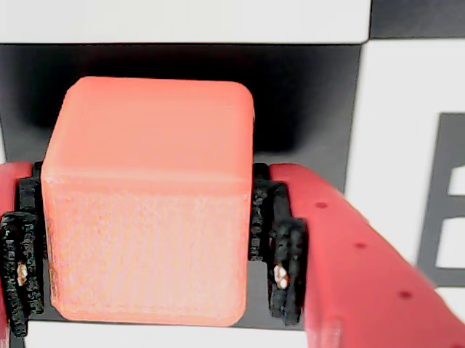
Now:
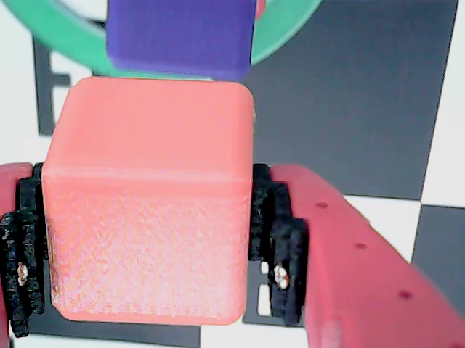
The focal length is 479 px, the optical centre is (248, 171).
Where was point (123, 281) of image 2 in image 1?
moved
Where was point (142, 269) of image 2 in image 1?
moved
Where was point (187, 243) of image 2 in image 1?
moved
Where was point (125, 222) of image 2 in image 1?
moved
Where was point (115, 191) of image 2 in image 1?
moved
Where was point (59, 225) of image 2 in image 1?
moved
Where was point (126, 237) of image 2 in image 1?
moved
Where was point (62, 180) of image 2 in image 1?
moved
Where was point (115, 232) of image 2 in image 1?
moved
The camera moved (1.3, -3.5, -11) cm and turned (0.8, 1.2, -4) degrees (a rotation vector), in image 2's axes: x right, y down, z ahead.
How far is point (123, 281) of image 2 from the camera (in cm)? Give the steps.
In image 1: it moved, so can't triangulate
Depth ≈ 10.1 cm
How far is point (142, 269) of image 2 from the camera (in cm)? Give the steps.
In image 1: it moved, so can't triangulate
Depth ≈ 10.1 cm
